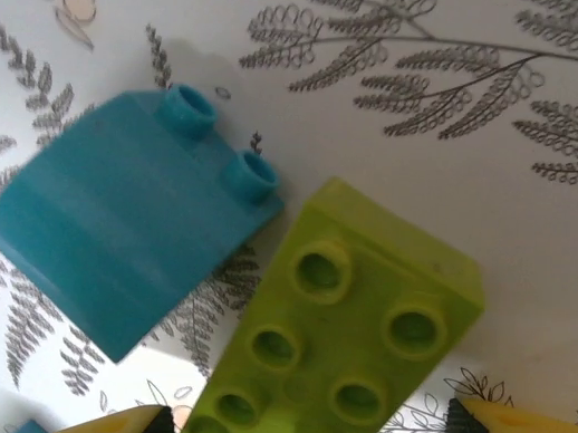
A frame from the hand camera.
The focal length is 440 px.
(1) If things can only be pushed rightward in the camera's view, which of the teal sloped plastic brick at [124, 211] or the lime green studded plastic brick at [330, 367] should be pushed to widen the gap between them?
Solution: the lime green studded plastic brick
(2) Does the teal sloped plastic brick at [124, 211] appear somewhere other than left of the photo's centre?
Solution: no
